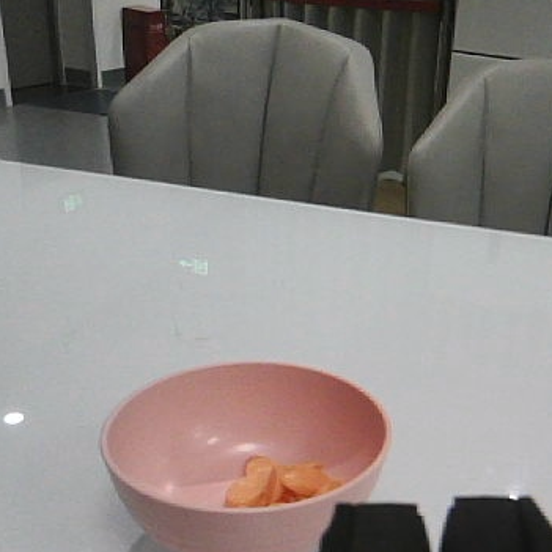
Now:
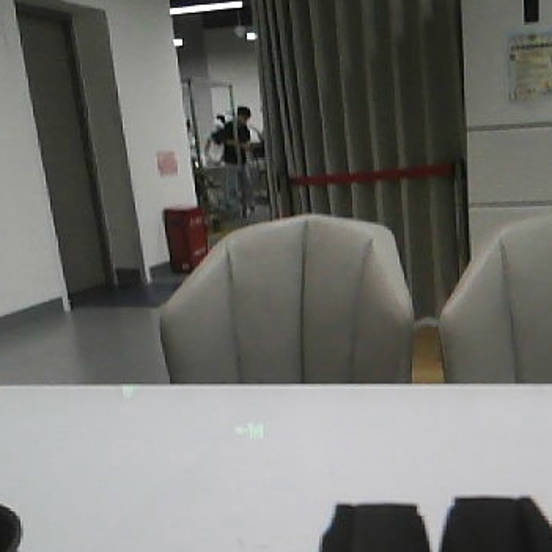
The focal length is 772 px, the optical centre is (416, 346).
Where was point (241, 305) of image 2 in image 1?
[198, 109]
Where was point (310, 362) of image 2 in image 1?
[267, 181]
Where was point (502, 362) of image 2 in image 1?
[466, 211]
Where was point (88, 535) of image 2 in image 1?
[12, 305]
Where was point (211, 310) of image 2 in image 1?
[165, 109]
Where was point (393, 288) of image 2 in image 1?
[365, 115]
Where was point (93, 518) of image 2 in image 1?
[19, 289]
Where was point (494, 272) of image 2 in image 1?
[473, 113]
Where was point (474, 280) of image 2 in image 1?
[450, 120]
